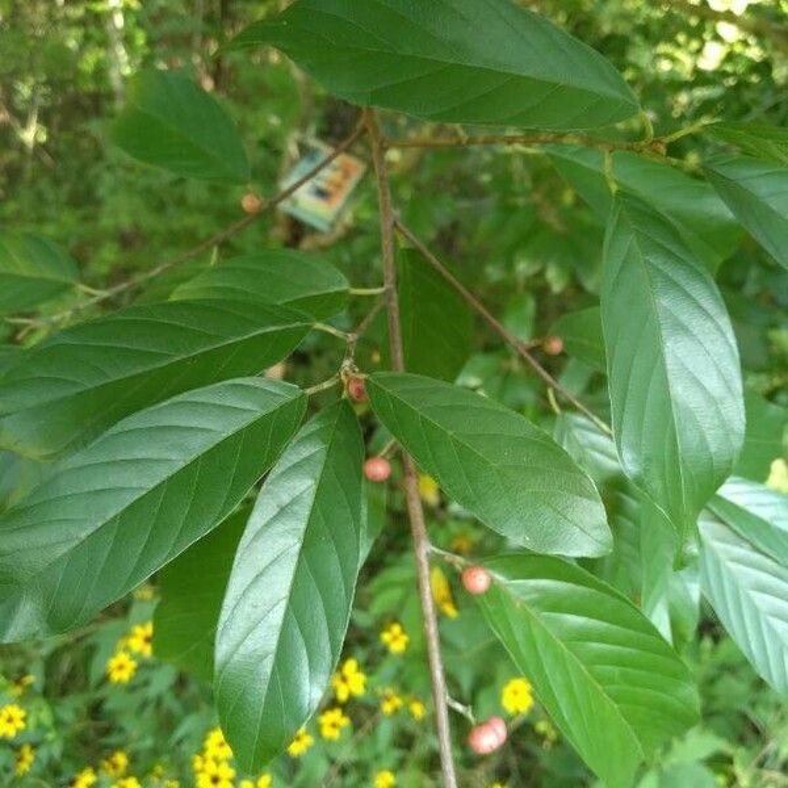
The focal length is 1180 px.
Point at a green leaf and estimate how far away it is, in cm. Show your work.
Position in the image: (290, 590)
Opposite edges: (246, 768), (338, 403)
Size in the image = √((338 − 246)² + (768 − 403)²) = 376 px
Actual size ≈ 9.4 cm
Depth = focal length × actual size ÷ size in the image = 1180 × 9.4 ÷ 376 = 29.5 cm
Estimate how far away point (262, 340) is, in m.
0.31
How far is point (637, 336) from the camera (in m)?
0.29
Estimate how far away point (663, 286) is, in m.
0.30
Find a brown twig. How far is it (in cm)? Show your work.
Position in the image: (210, 239)
Opposite edges: (29, 328), (363, 131)
Size in the image = √((363 − 29)² + (328 − 131)²) = 388 px
Actual size ≈ 12.6 cm
Depth = focal length × actual size ÷ size in the image = 1180 × 12.6 ÷ 388 = 38.3 cm
